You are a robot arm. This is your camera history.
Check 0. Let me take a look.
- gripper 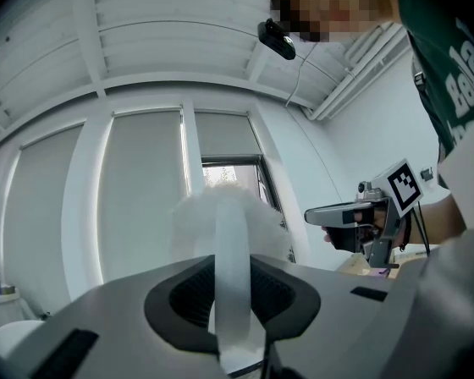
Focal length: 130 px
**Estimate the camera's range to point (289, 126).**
around 148.7 centimetres

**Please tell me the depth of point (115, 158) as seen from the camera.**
around 81.0 centimetres

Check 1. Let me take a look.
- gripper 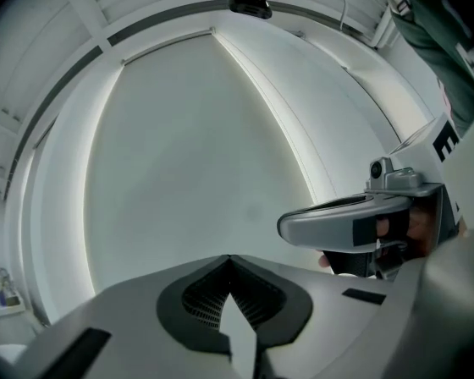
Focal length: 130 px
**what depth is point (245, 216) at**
around 30.8 centimetres

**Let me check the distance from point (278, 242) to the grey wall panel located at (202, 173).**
around 26.5 centimetres

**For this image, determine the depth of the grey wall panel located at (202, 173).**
around 33.2 centimetres

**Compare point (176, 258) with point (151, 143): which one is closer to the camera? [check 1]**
point (176, 258)

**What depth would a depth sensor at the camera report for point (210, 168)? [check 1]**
around 33.6 centimetres

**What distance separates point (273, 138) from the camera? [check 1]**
around 36.2 centimetres

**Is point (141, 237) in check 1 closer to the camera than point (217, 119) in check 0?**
yes

